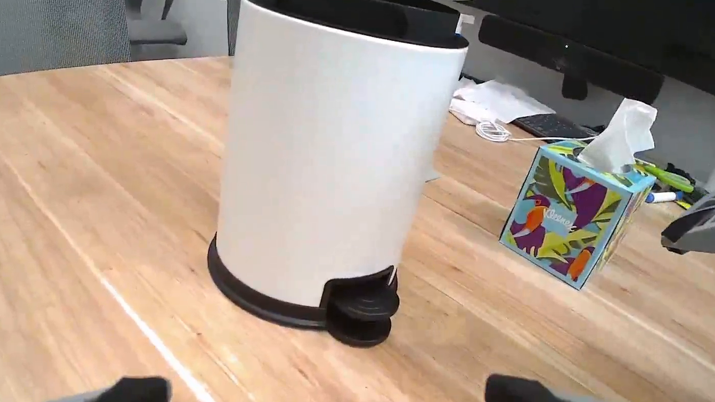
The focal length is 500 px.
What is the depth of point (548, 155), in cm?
53.8
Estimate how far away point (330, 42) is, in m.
0.29
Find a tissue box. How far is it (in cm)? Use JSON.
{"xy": [572, 208], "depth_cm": 53.4}
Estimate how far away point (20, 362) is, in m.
0.32
